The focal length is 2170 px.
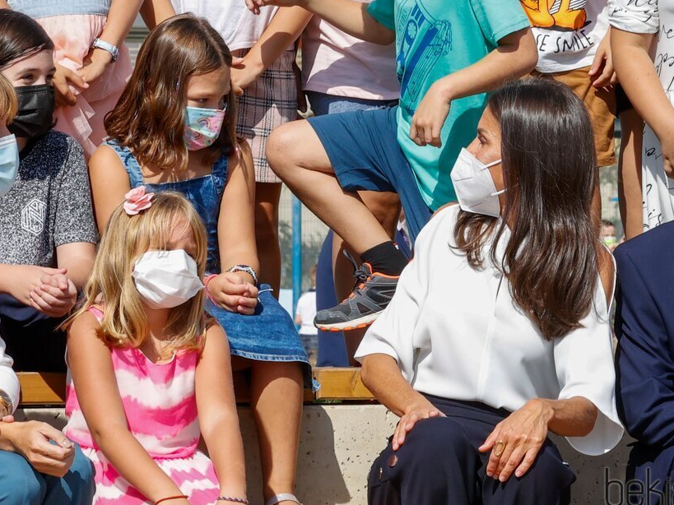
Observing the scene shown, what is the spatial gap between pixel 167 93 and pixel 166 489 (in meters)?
2.14

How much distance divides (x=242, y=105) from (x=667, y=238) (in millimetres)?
3290

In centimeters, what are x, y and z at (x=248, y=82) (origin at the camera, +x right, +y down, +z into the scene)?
(-37, -70, 893)

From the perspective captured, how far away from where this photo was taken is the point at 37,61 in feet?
24.6

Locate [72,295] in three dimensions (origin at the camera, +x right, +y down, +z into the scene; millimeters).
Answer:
(-829, 135, 6785)

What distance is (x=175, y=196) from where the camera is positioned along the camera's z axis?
6.76m

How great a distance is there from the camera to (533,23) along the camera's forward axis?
341 inches

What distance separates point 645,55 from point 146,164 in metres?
1.84

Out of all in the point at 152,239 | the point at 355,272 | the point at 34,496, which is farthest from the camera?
the point at 355,272

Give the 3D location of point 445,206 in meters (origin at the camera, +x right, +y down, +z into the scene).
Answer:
(0.34, -0.14, 6.88)

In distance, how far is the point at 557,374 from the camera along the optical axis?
6.24 meters

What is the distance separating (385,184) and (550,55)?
988mm

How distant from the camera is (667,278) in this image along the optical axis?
6.23 m

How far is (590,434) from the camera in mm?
6202

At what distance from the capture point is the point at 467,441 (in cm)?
577

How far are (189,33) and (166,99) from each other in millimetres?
298

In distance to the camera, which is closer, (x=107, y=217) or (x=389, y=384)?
(x=389, y=384)

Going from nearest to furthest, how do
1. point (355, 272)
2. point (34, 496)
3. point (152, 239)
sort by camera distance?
point (34, 496) < point (152, 239) < point (355, 272)

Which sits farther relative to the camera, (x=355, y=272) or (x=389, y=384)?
(x=355, y=272)

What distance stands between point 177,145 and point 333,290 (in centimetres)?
230

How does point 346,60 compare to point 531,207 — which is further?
point 346,60

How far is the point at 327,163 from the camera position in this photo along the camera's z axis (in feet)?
27.0

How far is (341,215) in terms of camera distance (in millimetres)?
8140
